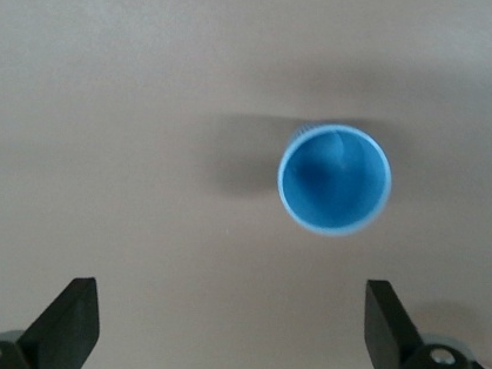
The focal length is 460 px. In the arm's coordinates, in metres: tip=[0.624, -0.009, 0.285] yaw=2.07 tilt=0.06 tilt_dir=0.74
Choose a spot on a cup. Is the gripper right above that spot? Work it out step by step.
Cup: pixel (335, 173)
Where the gripper would land: (244, 159)
Error right in the picture ≈ 0.085 m
Error up in the picture ≈ -0.014 m
Picture right, in the arm's axes = (cos(yaw), sin(yaw)) = (cos(2.07), sin(2.07)) = (-0.479, 0.878)
Picture up, in the arm's axes = (-sin(yaw), cos(yaw)) = (-0.878, -0.479)
Move = error right × picture right + error up × picture up = 0.085 × (-0.479, 0.878) + (-0.014) × (-0.878, -0.479) = (-0.028, 0.081) m
Target = tip + move = (0.624, -0.009) + (-0.028, 0.081) = (0.596, 0.072) m
Distance to move = √((-0.028)² + 0.081²) = 0.086 m
Lined up (within 0.02 m)? 0.086 ≥ 0.02, so no
